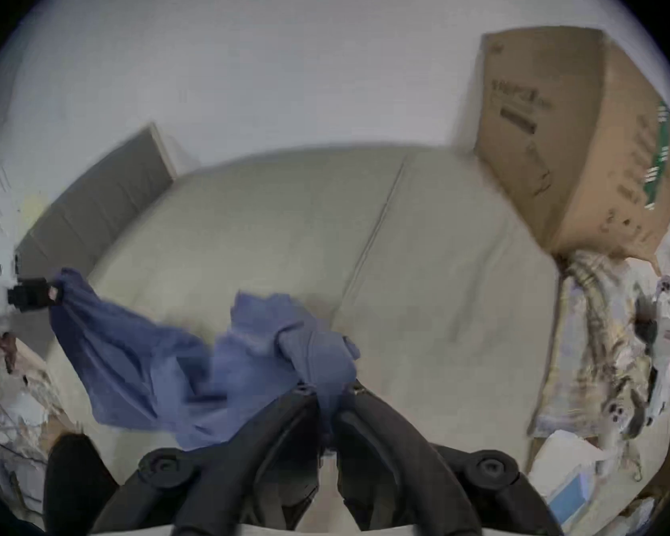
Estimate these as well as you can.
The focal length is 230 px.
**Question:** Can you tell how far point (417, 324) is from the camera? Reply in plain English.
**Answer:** Close to 30.1 centimetres.

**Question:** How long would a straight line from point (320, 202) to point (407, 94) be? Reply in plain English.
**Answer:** Around 58.0 centimetres.

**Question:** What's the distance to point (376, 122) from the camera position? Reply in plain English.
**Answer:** Roughly 76.3 centimetres.

